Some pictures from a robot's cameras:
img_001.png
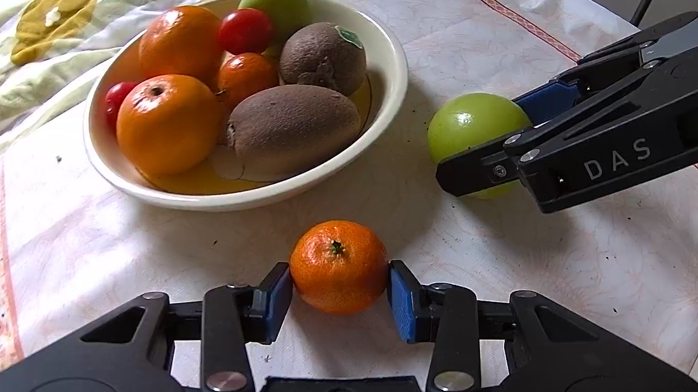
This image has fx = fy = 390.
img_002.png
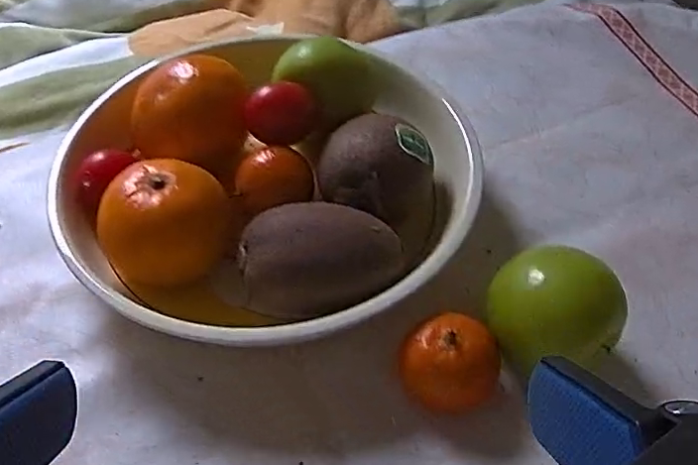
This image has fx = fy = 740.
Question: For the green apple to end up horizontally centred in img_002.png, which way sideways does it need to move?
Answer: left

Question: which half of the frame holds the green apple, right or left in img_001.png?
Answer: right

